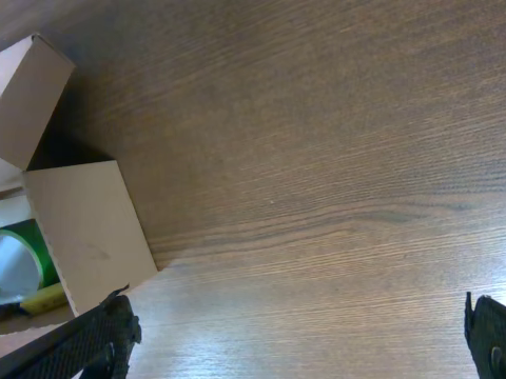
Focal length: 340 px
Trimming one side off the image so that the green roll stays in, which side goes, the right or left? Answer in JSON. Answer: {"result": "right"}
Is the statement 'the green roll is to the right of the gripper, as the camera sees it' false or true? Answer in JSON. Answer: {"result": "false"}
